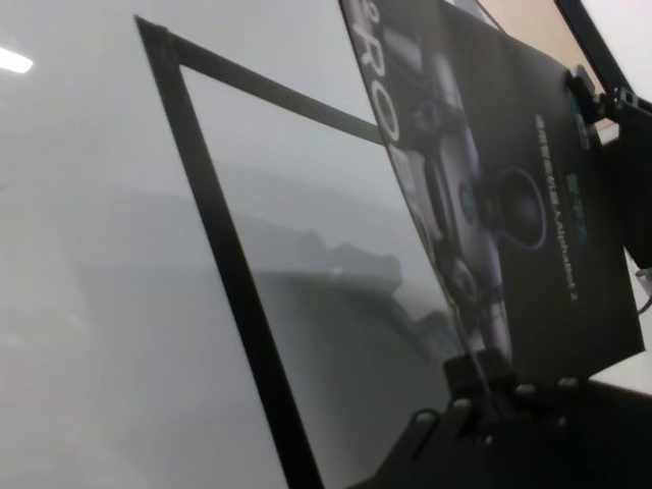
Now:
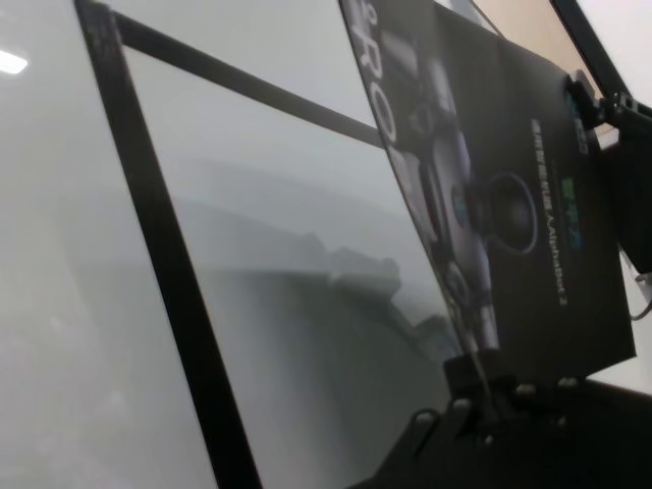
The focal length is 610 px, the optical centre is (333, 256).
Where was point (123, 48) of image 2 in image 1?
[180, 67]
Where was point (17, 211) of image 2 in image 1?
[110, 217]
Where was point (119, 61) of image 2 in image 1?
[178, 80]
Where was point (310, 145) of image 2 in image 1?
[338, 149]
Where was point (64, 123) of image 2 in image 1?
[139, 138]
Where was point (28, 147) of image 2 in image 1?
[113, 161]
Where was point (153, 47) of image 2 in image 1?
[204, 64]
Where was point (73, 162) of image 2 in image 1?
[149, 173]
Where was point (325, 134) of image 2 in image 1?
[351, 139]
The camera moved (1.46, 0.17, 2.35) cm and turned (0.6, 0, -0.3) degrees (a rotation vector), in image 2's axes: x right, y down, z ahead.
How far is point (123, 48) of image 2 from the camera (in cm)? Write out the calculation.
Match in image 1: (180, 67)
Lens distortion: small
With the camera's turn undone = (180, 67) rotated by (-0.6, 0, 0.3) degrees = (181, 73)
Parallax in x = 181 - 123 = 58 px
Pixels from centre = 181 - 333 = -152 px
Depth = (focal length · move right - pixels from centre · move ahead) / parallax = (610 · 1.46 - (-152) · 2.35) / 58 = (890.6 - (-357.2)) / 58 = 1247.8 / 58 = 21.5 cm
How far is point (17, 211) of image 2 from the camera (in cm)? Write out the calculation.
Match in image 1: (110, 217)
Lens distortion: small
With the camera's turn undone = (110, 217) rotated by (-0.6, 0, 0.3) degrees = (110, 222)
Parallax in x = 110 - 17 = 93 px
Pixels from centre = 110 - 333 = -223 px
Depth = (focal length · move right - pixels from centre · move ahead) / parallax = (610 · 1.46 - (-223) · 2.35) / 93 = (890.6 - (-524.05)) / 93 = 1414.65 / 93 = 15.2 cm
